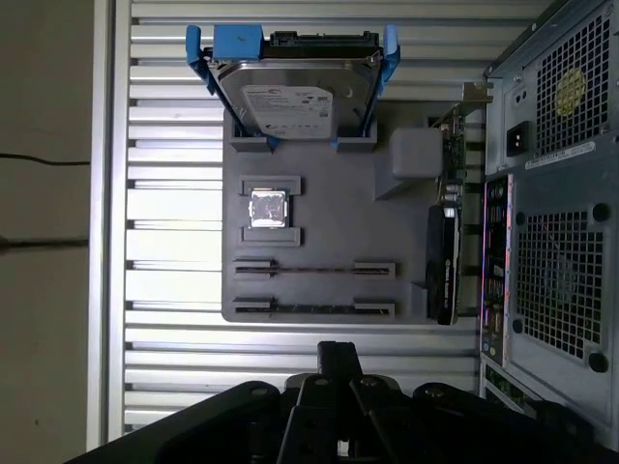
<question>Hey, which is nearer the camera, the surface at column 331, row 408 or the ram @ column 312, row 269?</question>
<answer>The surface at column 331, row 408 is nearer.</answer>
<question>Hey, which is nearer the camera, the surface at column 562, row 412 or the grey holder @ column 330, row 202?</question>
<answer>The surface at column 562, row 412 is nearer.</answer>
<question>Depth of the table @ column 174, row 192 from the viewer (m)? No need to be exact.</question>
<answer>The camera is 0.37 m from the table @ column 174, row 192.</answer>
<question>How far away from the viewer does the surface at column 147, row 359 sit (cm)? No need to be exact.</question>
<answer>It's roughly 37 cm from the lens.</answer>
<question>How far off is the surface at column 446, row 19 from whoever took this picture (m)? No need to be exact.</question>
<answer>Close to 0.36 m.</answer>
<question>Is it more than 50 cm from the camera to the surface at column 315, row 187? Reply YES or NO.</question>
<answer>NO</answer>
